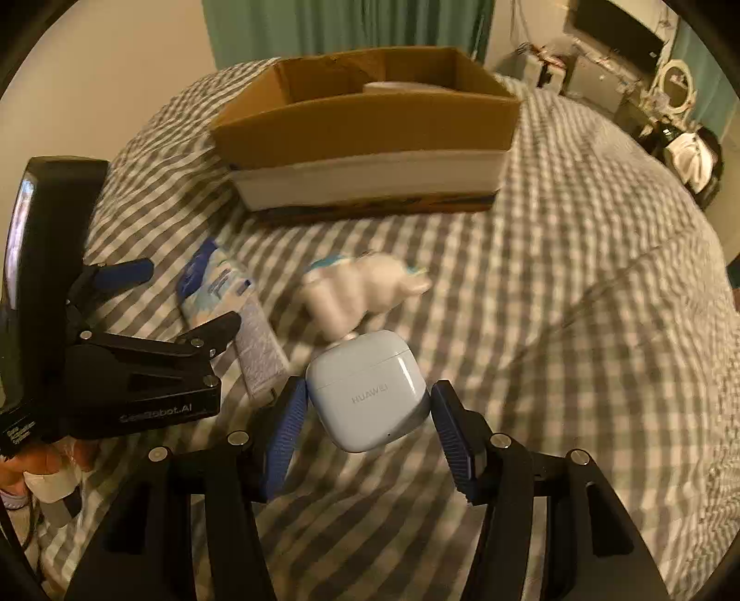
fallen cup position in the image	no fallen cup in view
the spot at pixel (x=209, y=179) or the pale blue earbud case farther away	the spot at pixel (x=209, y=179)
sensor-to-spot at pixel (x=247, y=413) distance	161 millimetres
